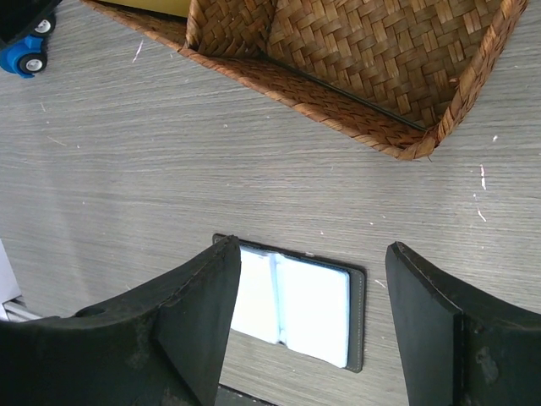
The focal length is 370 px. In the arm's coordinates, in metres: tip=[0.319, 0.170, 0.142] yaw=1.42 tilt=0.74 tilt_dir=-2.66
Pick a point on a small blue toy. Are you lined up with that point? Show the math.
Small blue toy: pixel (23, 54)
Going straight down, the gripper lands at: (402, 179)
Error right in the image ≈ -0.392 m
Error up in the image ≈ 0.094 m
Image right, in the arm's axes = (cos(yaw), sin(yaw)) = (cos(1.42), sin(1.42)) = (0.150, 0.989)
Image up, in the arm's axes = (-sin(yaw), cos(yaw)) = (-0.989, 0.150)
Move = error right × image right + error up × image up = -0.392 × (0.150, 0.989) + 0.094 × (-0.989, 0.150) = (-0.152, -0.374) m
New position = tip + move = (0.319, 0.170) + (-0.152, -0.374) = (0.167, -0.204) m
Length of the move = √((-0.152)² + (-0.374)²) = 0.404 m
Lined up (within 0.02 m)? 0.404 ≥ 0.02, so no
